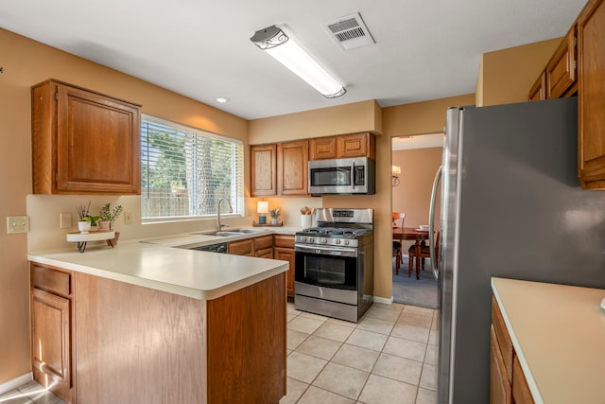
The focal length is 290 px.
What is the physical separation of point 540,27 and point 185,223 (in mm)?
3573

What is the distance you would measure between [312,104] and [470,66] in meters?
1.72

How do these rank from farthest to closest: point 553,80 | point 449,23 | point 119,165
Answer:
1. point 119,165
2. point 449,23
3. point 553,80

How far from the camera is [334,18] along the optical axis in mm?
1869

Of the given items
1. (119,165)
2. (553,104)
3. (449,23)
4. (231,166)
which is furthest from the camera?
(231,166)

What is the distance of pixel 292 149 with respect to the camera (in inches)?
157

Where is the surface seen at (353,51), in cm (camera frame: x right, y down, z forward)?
(40, -119, 229)

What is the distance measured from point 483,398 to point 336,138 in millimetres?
2895

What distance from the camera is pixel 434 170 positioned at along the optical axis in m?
6.34

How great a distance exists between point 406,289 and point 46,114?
444 centimetres

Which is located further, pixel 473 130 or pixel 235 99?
pixel 235 99

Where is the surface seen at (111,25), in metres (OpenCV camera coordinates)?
(-1.29, -1.19, 1.94)

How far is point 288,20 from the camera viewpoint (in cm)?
188

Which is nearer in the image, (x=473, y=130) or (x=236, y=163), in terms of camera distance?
(x=473, y=130)

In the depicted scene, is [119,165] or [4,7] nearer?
[4,7]

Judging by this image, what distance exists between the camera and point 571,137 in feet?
4.35

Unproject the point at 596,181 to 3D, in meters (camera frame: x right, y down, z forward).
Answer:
(1.11, -0.08, 1.09)

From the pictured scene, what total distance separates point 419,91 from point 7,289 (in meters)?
3.95

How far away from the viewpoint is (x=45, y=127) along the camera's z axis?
2.00 metres

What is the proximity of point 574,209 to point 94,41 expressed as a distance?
123 inches

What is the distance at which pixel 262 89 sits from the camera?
3.08 metres

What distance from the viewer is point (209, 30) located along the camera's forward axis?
201cm

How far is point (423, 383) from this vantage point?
2.09 metres
